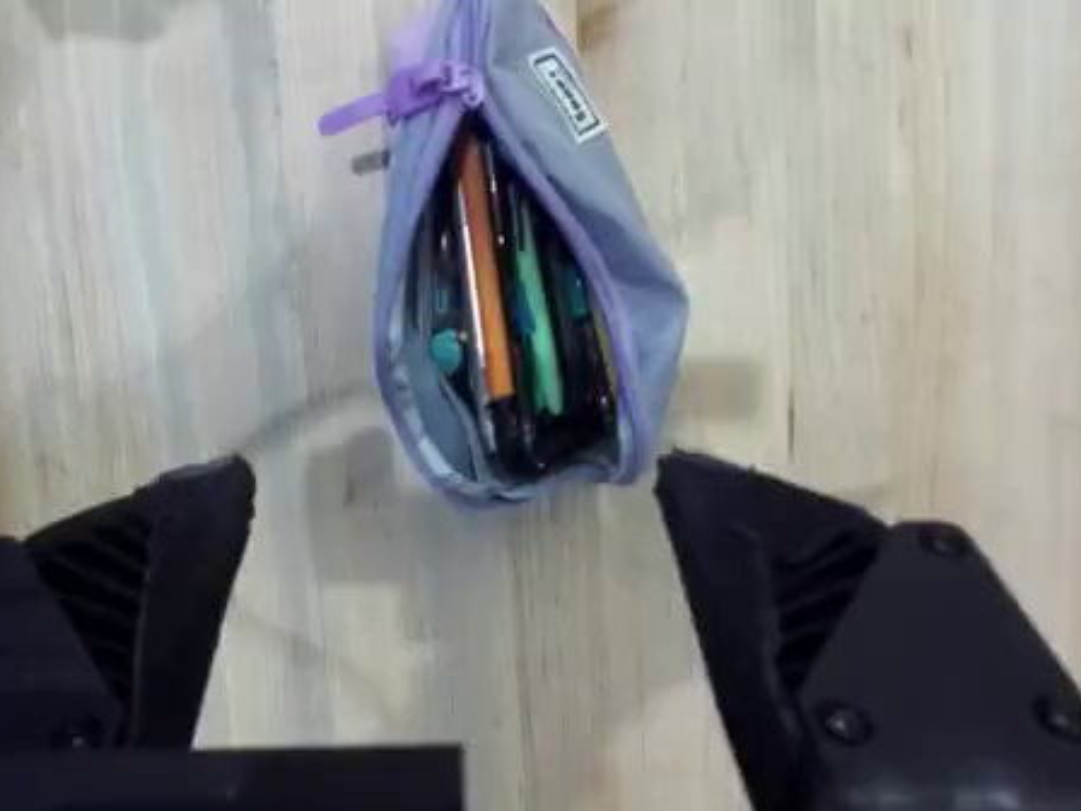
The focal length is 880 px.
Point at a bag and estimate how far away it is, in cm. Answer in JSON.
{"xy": [527, 290], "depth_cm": 37.8}
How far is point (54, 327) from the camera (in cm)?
42.4
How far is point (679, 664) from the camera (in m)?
0.43
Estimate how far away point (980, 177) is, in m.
0.40
